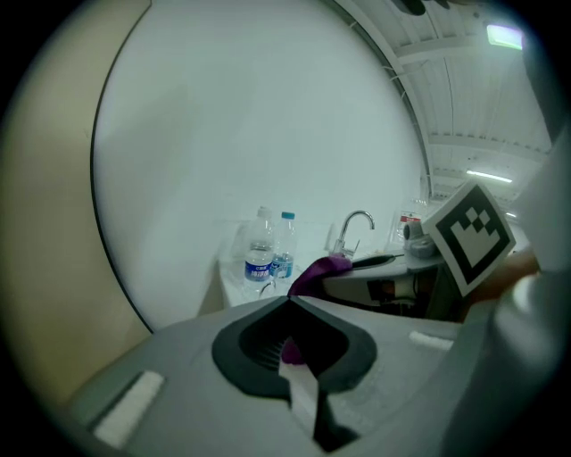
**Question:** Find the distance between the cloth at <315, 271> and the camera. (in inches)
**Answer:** 6 in

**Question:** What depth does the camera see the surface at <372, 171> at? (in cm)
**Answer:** 77 cm

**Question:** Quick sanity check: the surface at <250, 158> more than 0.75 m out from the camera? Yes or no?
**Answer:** no

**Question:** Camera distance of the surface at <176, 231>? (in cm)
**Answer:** 30 cm

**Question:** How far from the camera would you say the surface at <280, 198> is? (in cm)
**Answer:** 45 cm

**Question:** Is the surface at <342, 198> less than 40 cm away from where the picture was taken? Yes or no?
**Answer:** no

